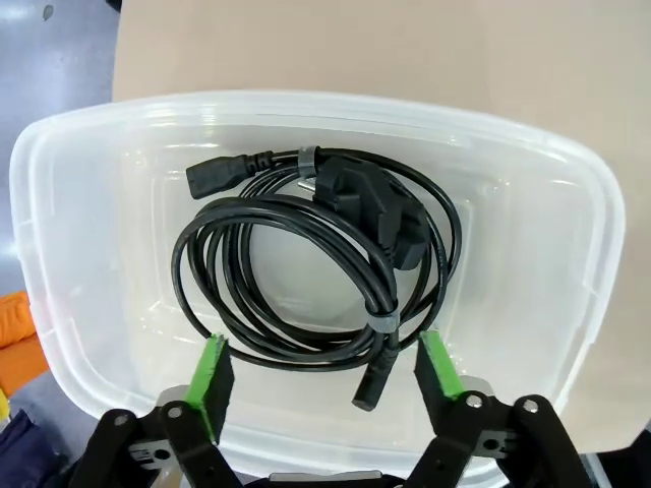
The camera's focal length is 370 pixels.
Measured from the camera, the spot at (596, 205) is 5.0 in away.
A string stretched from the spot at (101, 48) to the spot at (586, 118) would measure 62.1 in.
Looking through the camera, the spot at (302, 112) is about 5.3 in away.
